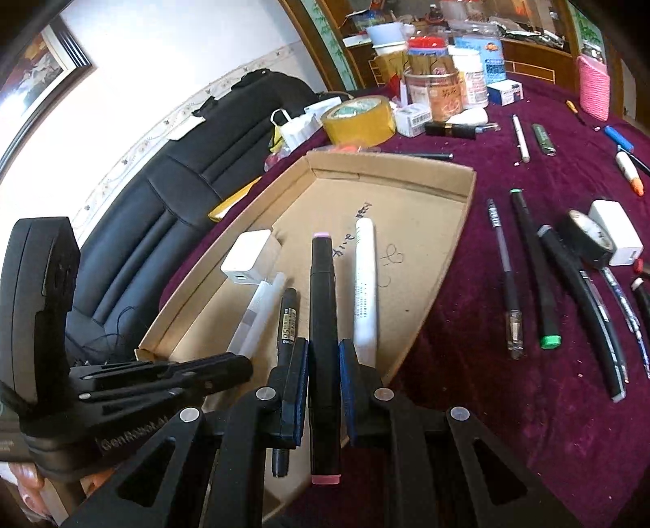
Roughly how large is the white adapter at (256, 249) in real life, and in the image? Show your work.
Physical size ≈ 6.2 cm
Edges: (236, 283), (269, 229)
Size in the image = sqrt((269 - 236)^2 + (283 - 229)^2) = 63 px
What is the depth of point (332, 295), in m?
0.138
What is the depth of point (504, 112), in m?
0.255
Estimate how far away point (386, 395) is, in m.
0.078
